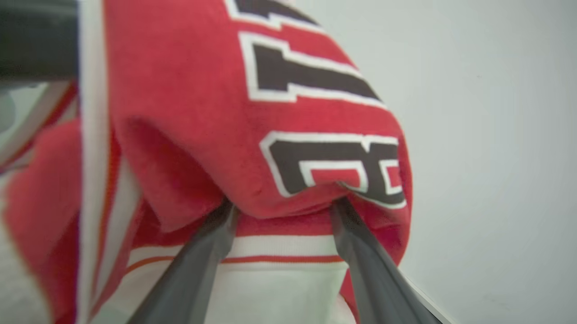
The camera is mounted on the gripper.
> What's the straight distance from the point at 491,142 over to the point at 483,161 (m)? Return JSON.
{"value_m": 0.029}
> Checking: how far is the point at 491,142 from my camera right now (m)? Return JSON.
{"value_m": 0.303}
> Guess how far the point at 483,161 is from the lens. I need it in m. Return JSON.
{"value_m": 0.314}
